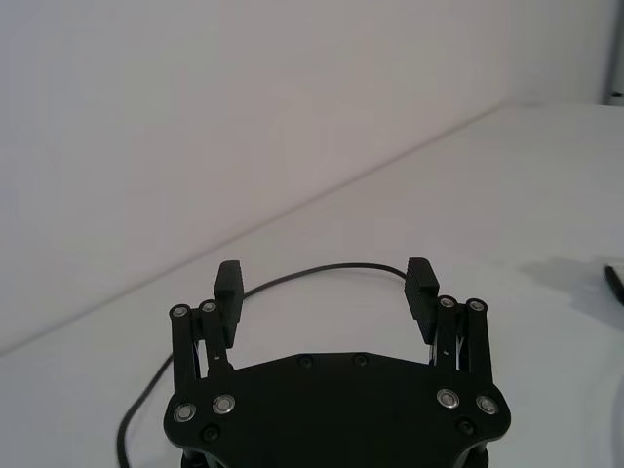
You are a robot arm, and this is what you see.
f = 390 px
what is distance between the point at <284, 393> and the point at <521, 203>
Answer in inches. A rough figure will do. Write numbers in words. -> Seventeen inches
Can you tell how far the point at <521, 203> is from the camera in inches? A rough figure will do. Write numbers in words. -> Seventeen inches
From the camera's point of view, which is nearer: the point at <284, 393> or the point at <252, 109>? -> The point at <284, 393>
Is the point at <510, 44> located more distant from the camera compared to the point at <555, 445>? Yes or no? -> Yes
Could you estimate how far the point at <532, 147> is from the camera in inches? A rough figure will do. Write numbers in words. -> Twenty-two inches
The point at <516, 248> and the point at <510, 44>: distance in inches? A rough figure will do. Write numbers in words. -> Twenty-one inches
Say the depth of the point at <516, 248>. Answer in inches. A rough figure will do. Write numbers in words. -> Fifteen inches
